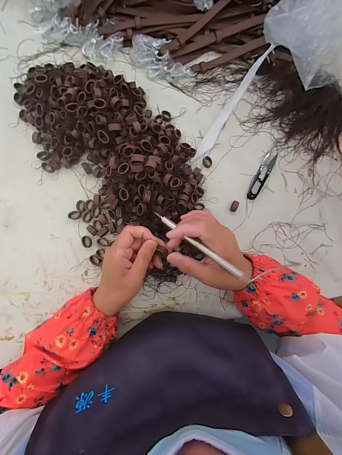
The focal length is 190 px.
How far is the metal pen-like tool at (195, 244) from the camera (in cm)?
23.8
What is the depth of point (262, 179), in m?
0.357
